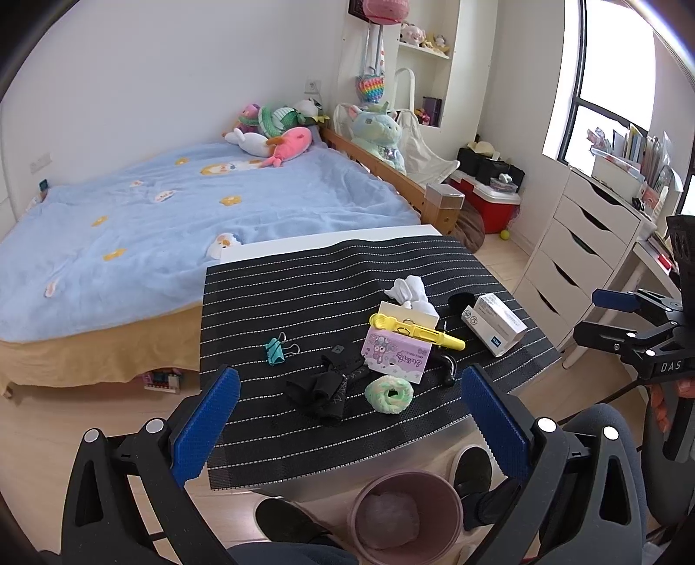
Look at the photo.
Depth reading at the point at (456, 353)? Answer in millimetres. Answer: 279 mm
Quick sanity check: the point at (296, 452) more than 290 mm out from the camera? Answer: no
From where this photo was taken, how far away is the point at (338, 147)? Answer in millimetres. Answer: 1055 mm
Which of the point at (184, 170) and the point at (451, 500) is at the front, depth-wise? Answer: the point at (451, 500)
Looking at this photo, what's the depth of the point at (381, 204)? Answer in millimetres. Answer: 594 mm
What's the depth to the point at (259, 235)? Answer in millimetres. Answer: 517 mm
